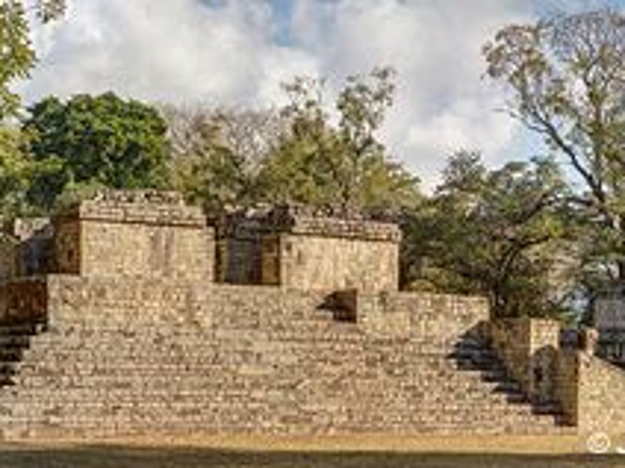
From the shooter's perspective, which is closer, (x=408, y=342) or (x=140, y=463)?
(x=140, y=463)

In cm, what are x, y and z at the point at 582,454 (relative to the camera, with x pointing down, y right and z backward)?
(226, 276, -1675)

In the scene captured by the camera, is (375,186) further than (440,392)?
Yes

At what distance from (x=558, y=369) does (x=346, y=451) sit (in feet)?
20.2

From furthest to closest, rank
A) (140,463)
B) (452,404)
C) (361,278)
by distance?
(361,278), (452,404), (140,463)

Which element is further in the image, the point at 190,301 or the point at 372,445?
the point at 190,301

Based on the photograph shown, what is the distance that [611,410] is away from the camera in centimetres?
2162

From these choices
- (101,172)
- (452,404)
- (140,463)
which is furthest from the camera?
(101,172)

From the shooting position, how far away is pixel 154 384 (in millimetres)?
19057

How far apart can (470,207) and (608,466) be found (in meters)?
24.3

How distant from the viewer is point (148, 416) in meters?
18.4

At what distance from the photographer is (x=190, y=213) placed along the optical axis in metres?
23.9

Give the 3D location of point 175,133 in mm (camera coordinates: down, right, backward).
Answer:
(-3560, -4871, -57648)

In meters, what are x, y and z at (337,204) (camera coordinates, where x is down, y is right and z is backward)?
(-0.71, 0.60, -39.45)

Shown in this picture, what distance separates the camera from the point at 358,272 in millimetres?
25368

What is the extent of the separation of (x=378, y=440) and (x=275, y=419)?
138cm

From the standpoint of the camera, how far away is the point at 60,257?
2373 centimetres

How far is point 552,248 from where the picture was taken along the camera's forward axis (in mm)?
41422

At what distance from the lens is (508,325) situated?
22544 millimetres

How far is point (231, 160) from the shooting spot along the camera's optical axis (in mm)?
41672

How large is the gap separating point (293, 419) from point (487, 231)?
66.0ft

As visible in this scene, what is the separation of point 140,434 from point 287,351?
3277mm

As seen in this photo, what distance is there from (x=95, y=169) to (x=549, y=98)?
731 inches
